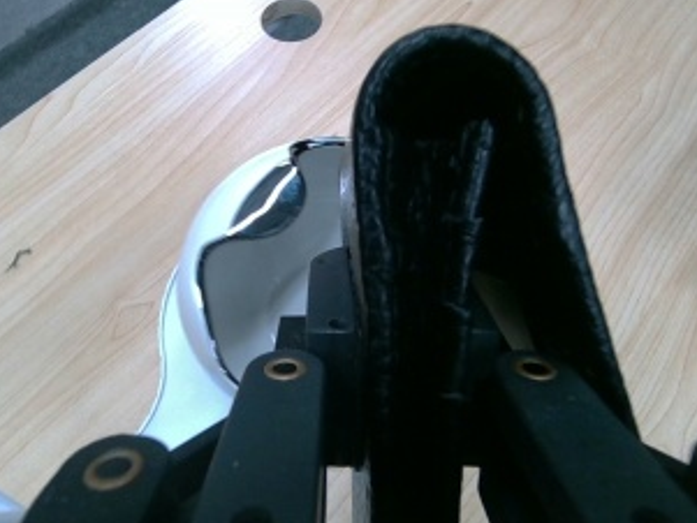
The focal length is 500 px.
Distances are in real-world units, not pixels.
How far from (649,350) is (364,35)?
0.992ft

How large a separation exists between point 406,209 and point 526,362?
29mm

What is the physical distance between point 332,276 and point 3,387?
0.279 metres

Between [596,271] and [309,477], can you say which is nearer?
[309,477]

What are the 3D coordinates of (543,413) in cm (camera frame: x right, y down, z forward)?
(2.5, 1.9, 6.5)

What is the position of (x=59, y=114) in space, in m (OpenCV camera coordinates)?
(-0.214, -0.109, 0.361)

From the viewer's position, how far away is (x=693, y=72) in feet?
1.296

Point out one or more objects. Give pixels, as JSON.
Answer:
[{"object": "wallet", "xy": [468, 202]}]

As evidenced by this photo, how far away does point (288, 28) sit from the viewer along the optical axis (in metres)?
0.401

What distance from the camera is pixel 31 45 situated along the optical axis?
1183mm

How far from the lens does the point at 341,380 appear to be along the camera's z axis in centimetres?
8.1

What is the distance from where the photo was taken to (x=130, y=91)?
372mm

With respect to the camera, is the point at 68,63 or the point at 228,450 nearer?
the point at 228,450

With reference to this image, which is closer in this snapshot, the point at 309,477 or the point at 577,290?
the point at 309,477

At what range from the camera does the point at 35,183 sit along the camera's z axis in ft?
1.106

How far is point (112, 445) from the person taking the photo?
2.42 inches

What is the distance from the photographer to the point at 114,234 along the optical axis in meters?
0.324
